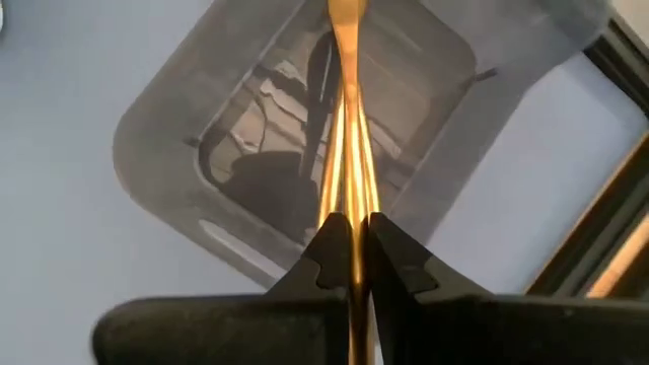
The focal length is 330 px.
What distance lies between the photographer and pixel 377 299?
8.5cm

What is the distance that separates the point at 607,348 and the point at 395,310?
3.9 centimetres

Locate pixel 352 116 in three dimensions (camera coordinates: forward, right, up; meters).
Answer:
(0.122, 0.011, 0.024)

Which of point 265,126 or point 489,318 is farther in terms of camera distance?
point 265,126

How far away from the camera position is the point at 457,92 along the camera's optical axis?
0.223 meters

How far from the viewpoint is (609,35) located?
0.740 feet

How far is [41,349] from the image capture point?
0.186 metres

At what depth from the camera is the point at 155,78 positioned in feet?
0.638

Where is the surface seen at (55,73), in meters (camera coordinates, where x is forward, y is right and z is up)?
(0.186, -0.152, 0.062)

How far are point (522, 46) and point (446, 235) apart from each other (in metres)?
0.127

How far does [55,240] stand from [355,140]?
18.5 centimetres

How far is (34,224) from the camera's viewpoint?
18.5 centimetres

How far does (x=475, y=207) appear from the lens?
0.745ft

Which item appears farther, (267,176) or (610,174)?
(610,174)

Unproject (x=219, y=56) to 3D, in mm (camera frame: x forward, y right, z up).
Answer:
(200, -62, 77)

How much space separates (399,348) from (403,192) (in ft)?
0.510

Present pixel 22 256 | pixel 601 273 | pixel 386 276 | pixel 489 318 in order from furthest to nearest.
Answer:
pixel 601 273, pixel 22 256, pixel 386 276, pixel 489 318

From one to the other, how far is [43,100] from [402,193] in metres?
0.220

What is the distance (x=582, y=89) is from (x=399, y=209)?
0.166m

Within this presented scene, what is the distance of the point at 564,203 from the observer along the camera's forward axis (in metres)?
0.239

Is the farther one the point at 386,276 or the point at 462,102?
the point at 462,102

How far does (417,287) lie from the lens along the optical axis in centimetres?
6.3

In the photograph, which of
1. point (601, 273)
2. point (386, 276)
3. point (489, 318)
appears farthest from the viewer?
point (601, 273)
